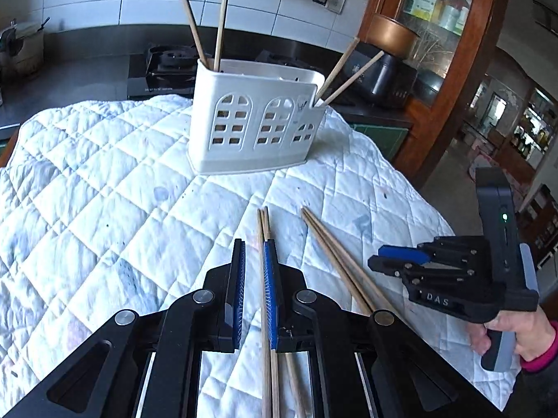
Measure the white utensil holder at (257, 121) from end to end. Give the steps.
Real size ~ 15.6 cm
Edge pixels: (252, 171), (263, 63)
Apparent size = sqrt((263 - 252)**2 + (171 - 63)**2) = 109 px
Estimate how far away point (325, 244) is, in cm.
28.8
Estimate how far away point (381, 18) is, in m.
0.773
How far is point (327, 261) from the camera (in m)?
0.275
